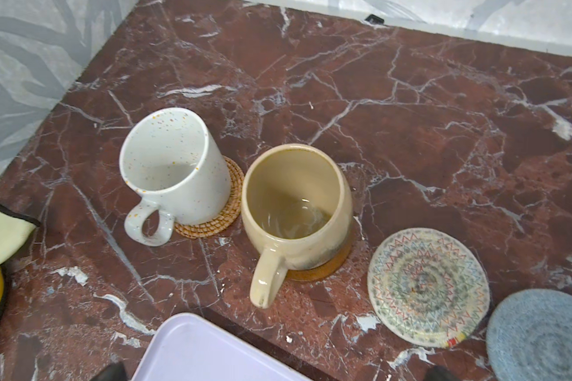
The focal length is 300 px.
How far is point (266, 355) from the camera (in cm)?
27.9
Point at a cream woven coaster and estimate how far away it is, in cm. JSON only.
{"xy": [426, 284], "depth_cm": 28.7}
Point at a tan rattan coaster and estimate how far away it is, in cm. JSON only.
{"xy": [223, 217], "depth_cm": 35.2}
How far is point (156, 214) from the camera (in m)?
0.377
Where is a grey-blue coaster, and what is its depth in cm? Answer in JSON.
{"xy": [564, 366], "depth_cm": 24.6}
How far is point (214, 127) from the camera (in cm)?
41.3
